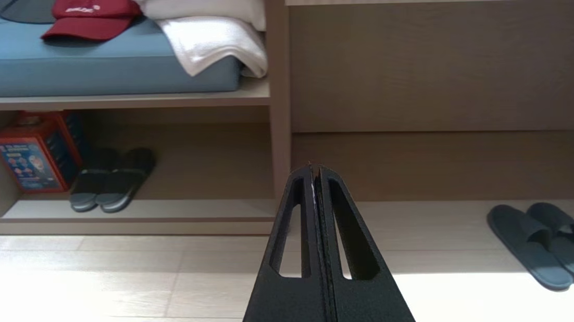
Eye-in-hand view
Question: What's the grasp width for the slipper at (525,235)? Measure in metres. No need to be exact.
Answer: Looks like 0.11 m.

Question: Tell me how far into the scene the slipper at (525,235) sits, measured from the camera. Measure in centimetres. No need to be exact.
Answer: That's 88 cm.

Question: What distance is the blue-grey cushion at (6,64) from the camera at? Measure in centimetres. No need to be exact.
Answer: Maybe 68 cm.

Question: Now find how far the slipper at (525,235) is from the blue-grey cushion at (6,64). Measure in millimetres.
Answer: About 1274 mm.

